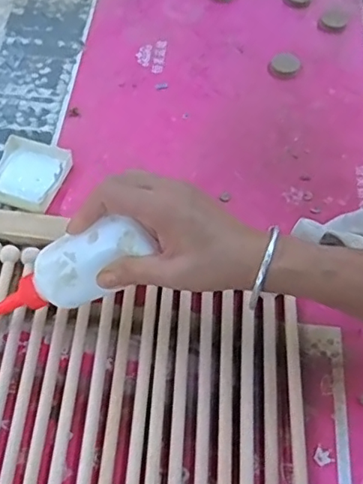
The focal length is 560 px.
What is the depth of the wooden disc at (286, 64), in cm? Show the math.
Opposite edges: (268, 66), (301, 66)
Actual span ~ 4.0 cm
Apparent span = 301 - 268 = 33 px
Distance from the camera = focal length * actual span / apparent span = 560 * 4.0 / 33 = 67.9 cm
